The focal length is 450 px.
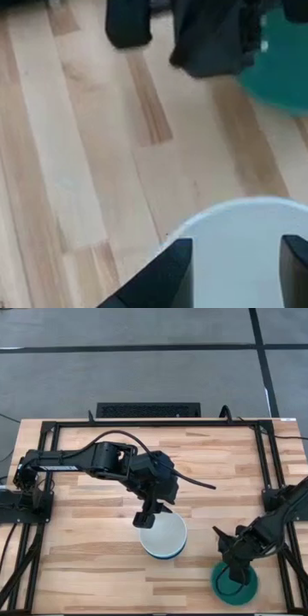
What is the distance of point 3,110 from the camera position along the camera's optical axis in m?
0.474

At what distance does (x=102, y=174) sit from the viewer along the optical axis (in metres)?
0.441

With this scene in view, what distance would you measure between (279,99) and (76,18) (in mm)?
246

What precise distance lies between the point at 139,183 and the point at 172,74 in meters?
0.128

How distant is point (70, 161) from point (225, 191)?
155 mm

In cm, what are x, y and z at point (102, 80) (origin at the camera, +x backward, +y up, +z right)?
(-48.4, 7.7, -5.3)

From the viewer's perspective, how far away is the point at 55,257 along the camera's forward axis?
41.0cm

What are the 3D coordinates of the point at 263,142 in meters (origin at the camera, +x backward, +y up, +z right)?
(-0.447, 0.012, 0.112)

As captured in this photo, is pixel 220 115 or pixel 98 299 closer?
pixel 98 299

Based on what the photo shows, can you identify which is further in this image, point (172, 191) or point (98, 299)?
point (172, 191)

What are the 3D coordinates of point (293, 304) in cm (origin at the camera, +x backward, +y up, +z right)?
(-8.9, -3.2, 2.9)

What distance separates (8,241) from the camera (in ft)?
1.370

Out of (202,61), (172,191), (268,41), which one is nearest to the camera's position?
(202,61)

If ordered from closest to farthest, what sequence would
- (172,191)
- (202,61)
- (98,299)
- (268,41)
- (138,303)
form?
(138,303), (202,61), (98,299), (172,191), (268,41)

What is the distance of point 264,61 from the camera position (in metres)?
0.462

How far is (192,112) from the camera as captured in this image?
46.5 centimetres

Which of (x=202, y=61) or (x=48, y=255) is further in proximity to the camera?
(x=48, y=255)

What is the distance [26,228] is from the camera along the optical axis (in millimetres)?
422

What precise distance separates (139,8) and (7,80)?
186 mm

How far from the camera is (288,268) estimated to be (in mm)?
95

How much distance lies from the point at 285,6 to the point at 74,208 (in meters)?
0.257

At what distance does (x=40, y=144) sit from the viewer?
17.95 inches

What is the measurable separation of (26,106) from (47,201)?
0.350 feet
